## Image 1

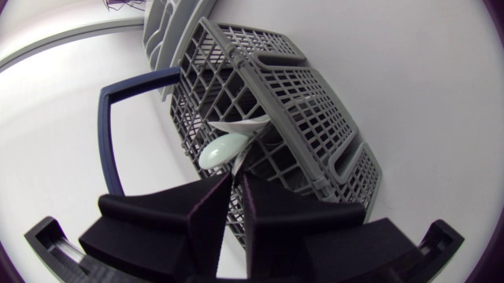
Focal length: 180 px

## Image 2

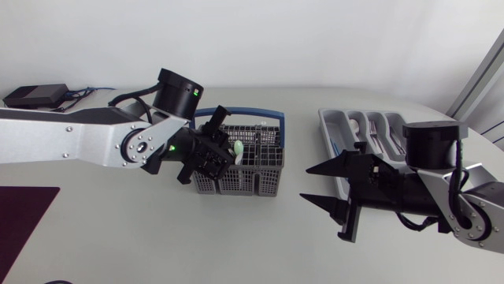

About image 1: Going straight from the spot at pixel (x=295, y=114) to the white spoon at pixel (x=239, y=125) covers 3.9 cm.
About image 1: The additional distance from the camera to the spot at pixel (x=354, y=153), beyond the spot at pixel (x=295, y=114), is 2.1 cm.
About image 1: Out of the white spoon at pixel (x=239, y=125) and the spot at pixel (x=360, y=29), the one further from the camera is the spot at pixel (x=360, y=29).
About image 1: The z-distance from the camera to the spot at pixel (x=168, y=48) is 39.0 cm.
